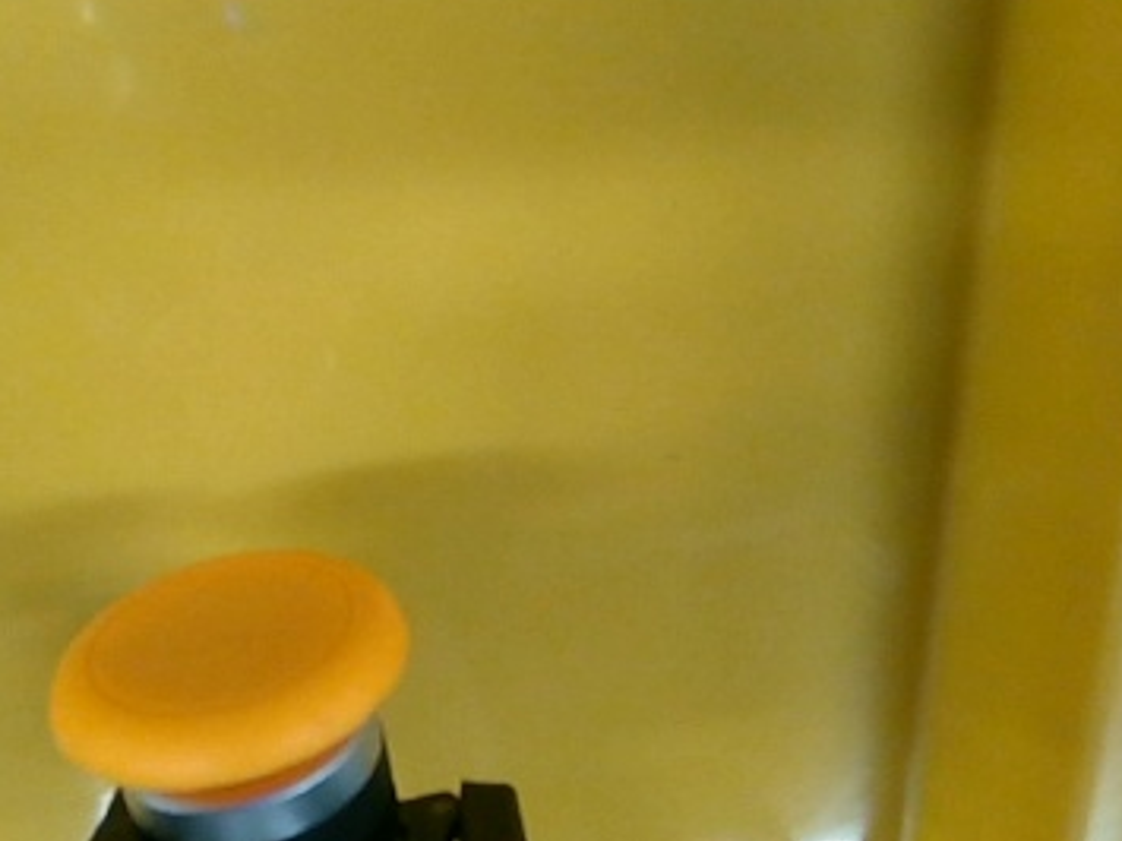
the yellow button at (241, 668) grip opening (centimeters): 4.0
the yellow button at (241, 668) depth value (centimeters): 13.7
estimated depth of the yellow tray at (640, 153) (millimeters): 166
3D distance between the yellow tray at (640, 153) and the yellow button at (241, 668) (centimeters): 8.6
